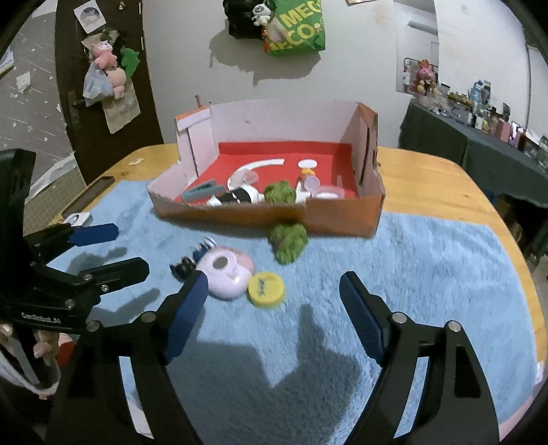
range to the point at column 336, row 60	899 mm
the point at column 279, row 272 distance from viewpoint	179 mm
nearer the camera, the point at column 128, row 301 or the point at column 238, row 89	The point at column 128, row 301
farther of the point at column 123, row 87 and the point at column 273, row 217	The point at column 123, row 87
